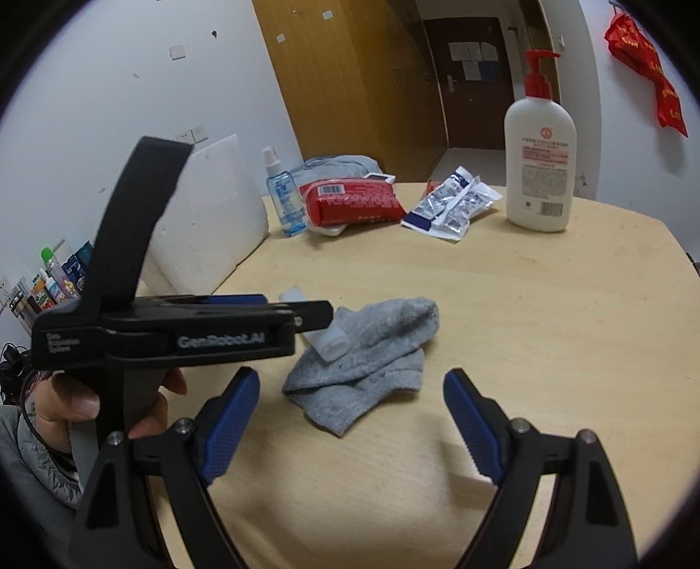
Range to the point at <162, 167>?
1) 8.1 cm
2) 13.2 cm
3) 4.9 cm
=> 1)
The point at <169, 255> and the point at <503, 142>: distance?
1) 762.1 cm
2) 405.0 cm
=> 2)
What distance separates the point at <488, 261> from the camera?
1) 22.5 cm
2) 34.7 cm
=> 1)
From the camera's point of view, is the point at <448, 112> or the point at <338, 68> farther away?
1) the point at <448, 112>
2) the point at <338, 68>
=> 1)
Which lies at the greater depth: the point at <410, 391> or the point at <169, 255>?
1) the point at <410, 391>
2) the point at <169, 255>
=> 2)
